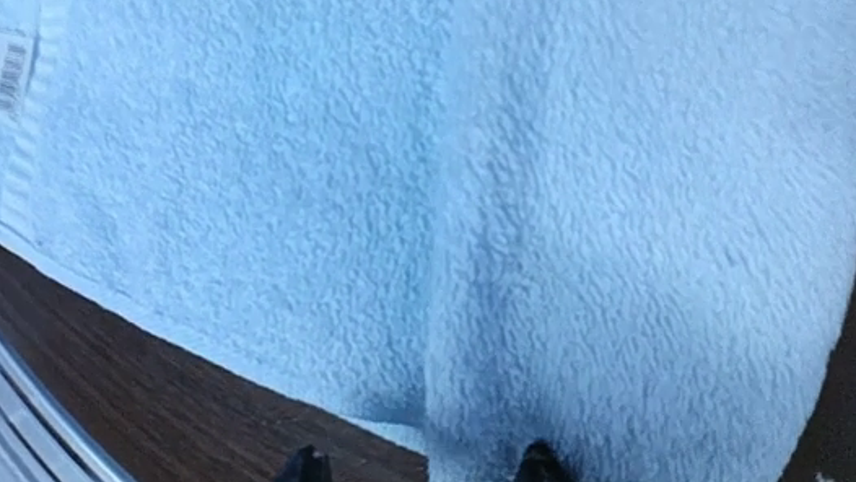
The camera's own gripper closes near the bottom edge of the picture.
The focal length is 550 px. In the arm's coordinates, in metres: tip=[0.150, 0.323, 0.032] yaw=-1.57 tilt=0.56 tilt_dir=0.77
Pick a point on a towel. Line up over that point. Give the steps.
Towel: at (448, 109)
Spot straight below the gripper: (424, 467)
Offset right in the image ≈ 0.005 m
Offset up in the image ≈ 0.065 m
Image right, in the arm's axes = (cos(yaw), sin(yaw)) = (cos(-1.57), sin(-1.57)) = (0.001, -1.000)
Image up, in the arm's axes = (-sin(yaw), cos(yaw)) = (1.000, 0.001)
Move = offset right · image right + offset up · image up = 0.005 · (0.001, -1.000) + 0.065 · (1.000, 0.001) = (0.065, -0.005) m
New position = tip + move = (0.150, 0.323) + (0.065, -0.005) = (0.215, 0.318) m
Length of the move = √(0.065² + (-0.005)²) = 0.065 m
Lined up before moving (within 0.02 m)? 0.065 ≥ 0.02, so no
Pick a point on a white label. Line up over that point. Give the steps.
White label: at (0, 61)
Spot straight below the gripper: (424, 467)
Offset right in the image ≈ -0.156 m
Offset up in the image ≈ 0.095 m
Image right, in the arm's axes = (cos(yaw), sin(yaw)) = (cos(-1.57), sin(-1.57)) = (0.001, -1.000)
Image up, in the arm's axes = (-sin(yaw), cos(yaw)) = (1.000, 0.001)
Move = offset right · image right + offset up · image up = -0.156 · (0.001, -1.000) + 0.095 · (1.000, 0.001) = (0.095, 0.156) m
New position = tip + move = (0.150, 0.323) + (0.095, 0.156) = (0.245, 0.479) m
Length of the move = √(0.095² + 0.156²) = 0.183 m
Lined up before moving (within 0.02 m)? 0.183 ≥ 0.02, so no
